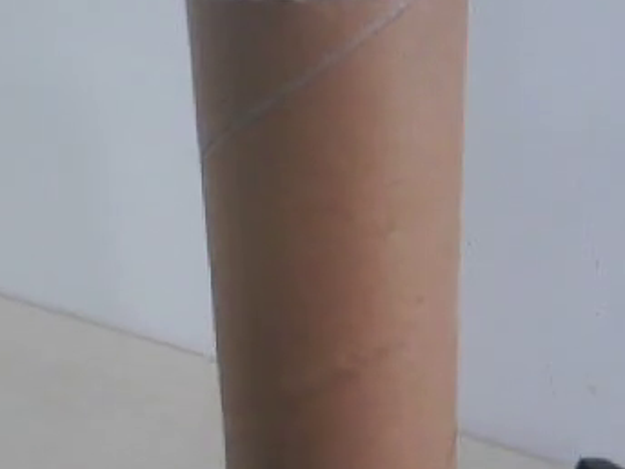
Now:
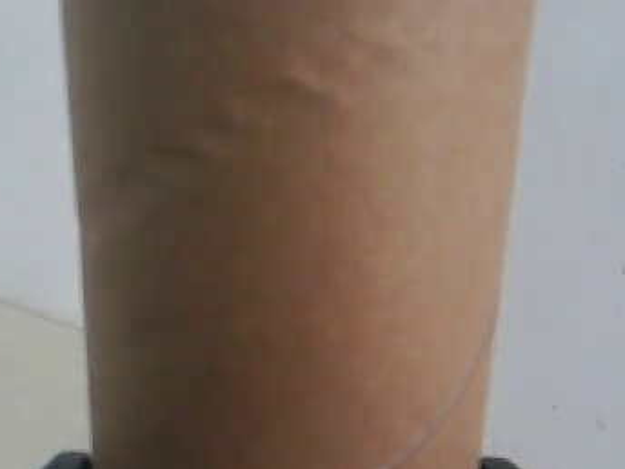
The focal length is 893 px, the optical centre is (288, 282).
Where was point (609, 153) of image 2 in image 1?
[576, 171]
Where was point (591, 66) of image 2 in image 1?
[554, 101]
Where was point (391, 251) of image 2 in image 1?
[367, 371]
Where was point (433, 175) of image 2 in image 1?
[385, 330]
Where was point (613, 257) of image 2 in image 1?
[588, 254]
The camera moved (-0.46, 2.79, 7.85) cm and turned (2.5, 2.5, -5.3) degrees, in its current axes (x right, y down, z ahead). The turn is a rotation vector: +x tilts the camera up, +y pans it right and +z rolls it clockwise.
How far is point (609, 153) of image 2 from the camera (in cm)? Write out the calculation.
In image 1: (576, 171)
Lens distortion: small
With the camera's turn undone = (576, 171) rotated by (-2.5, -2.5, 5.3) degrees = (540, 236)
Disparity in y = 236 − 153 = 83 px
Pixels from centre = 236 − 282 = -46 px
Depth = (focal length × move down − pixels from centre × move ahead) / disparity = (893 × 2.79 − (-46) × 7.85) / 83 = (2491.47 − (-361.1)) / 83 = 2852.57 / 83 = 34.4 cm
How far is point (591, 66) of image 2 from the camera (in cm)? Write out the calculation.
In image 1: (554, 101)
Lens distortion: small
With the camera's turn undone = (554, 101) rotated by (-2.5, -2.5, 5.3) degrees = (524, 166)
Disparity in y = 166 − 66 = 100 px
Pixels from centre = 166 − 282 = -116 px
Depth = (focal length × move down − pixels from centre × move ahead) / disparity = (893 × 2.79 − (-116) × 7.85) / 100 = (2491.47 − (-910.6)) / 100 = 3402.07 / 100 = 34.0 cm
